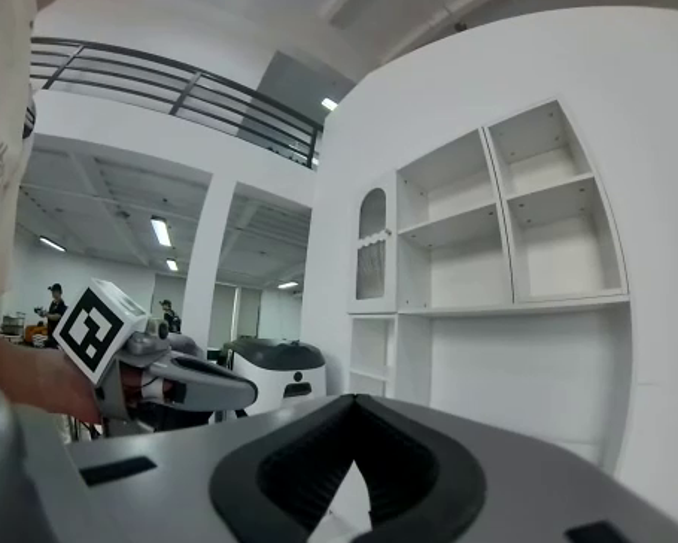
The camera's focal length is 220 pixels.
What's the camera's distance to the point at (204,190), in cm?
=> 247
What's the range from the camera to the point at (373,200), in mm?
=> 1065
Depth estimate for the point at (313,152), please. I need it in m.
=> 2.66
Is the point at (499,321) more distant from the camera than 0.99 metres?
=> no
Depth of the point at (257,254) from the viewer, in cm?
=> 429
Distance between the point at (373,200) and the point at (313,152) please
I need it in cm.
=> 202
